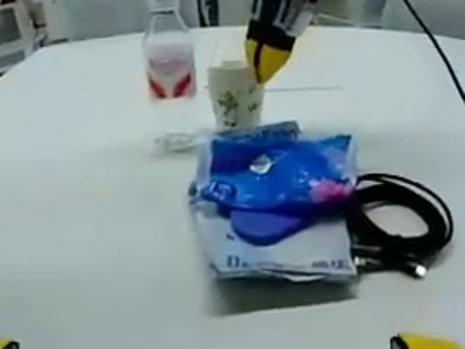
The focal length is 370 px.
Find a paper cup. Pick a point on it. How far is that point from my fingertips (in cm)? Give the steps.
Where the fingertips would meet: pixel (197, 323), depth ~ 12.4 cm
Paper cup: pixel (235, 91), depth ~ 39.5 cm
Ahead = object depth - fingertip depth = 39.5 - 12.4 = 27.1 cm
Right of the fingertips ~ 3.6 cm
Down from the fingertips ~ -15.0 cm
Distance = sqrt(ahead**2 + right**2 + down**2) = sqrt(27.1**2 + 3.6**2 + (-15.0)**2) = 31.2 cm
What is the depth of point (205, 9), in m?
2.976
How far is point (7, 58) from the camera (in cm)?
229.1
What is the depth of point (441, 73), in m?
0.675
